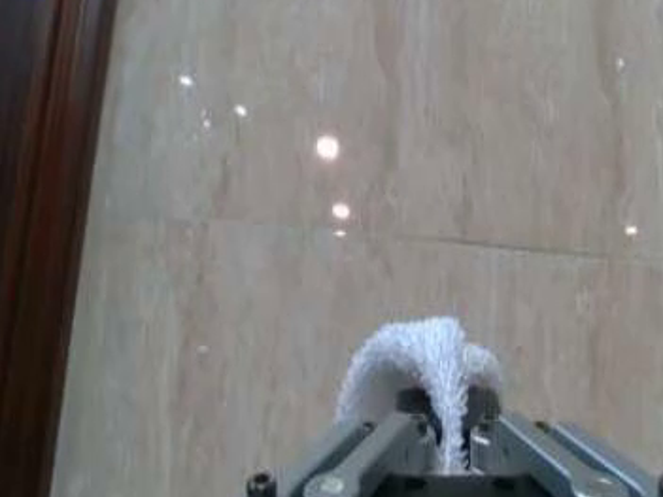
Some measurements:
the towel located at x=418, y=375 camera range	20.1 centimetres
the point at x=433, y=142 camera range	49.8 centimetres
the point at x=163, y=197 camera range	50.2 centimetres
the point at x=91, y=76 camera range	50.1 centimetres
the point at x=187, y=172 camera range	50.4 centimetres
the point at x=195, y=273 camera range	49.3 centimetres
